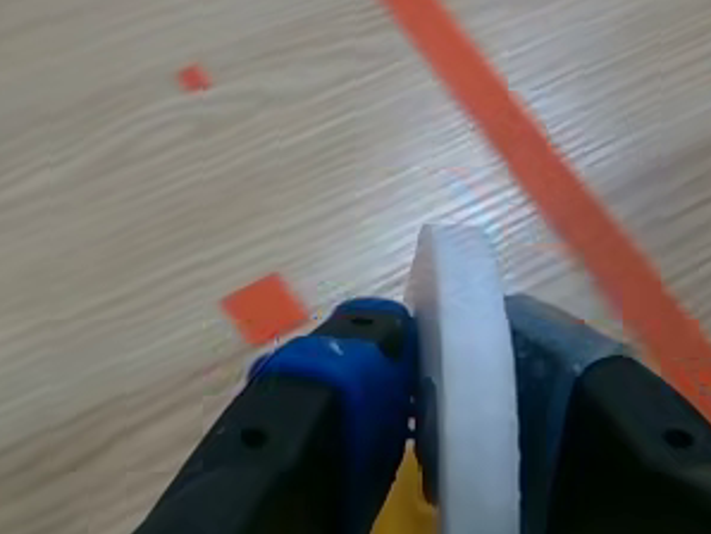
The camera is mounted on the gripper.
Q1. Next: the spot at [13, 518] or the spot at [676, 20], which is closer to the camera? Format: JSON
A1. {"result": "spot at [13, 518]"}

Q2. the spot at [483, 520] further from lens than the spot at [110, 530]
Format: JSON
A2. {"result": false}

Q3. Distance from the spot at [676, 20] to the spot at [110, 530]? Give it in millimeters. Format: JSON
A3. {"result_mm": 262}

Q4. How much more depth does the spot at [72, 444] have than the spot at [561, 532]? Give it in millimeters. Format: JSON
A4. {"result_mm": 114}

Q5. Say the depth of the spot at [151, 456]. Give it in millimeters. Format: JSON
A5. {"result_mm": 247}

